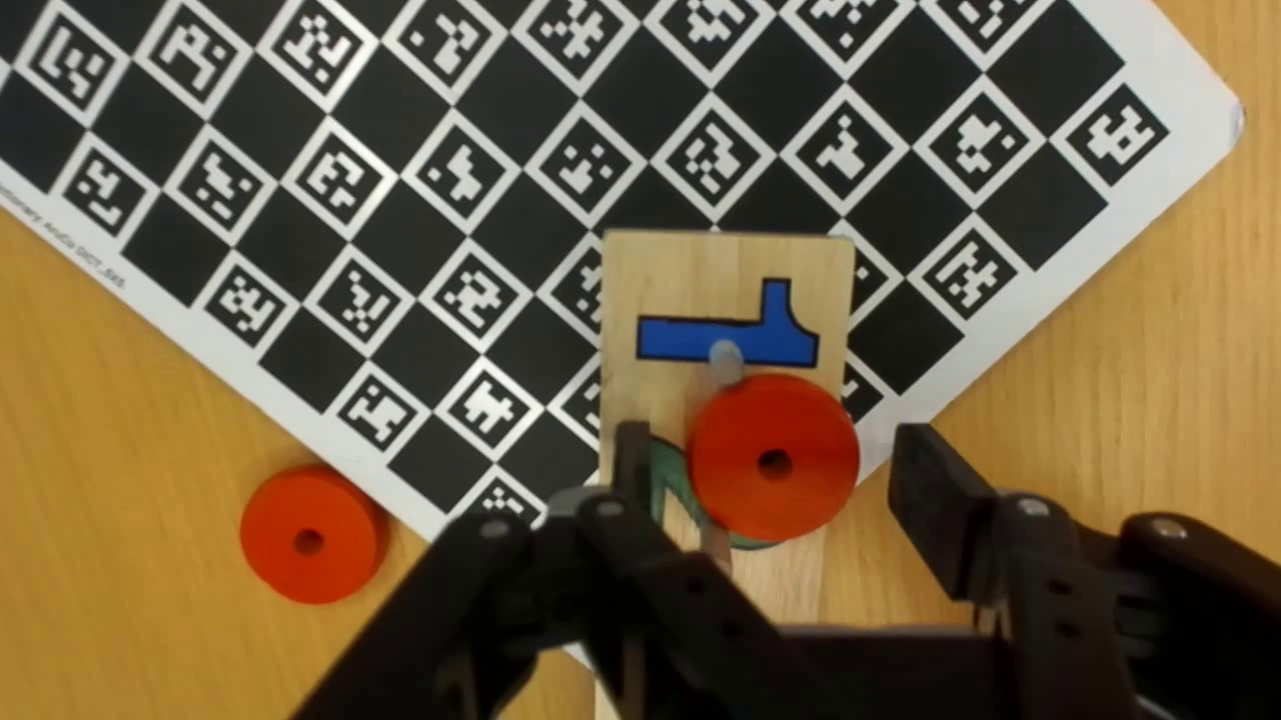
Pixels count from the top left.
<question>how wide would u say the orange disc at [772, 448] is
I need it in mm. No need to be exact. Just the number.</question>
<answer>36</answer>
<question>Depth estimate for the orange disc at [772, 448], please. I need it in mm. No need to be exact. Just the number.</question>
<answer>155</answer>
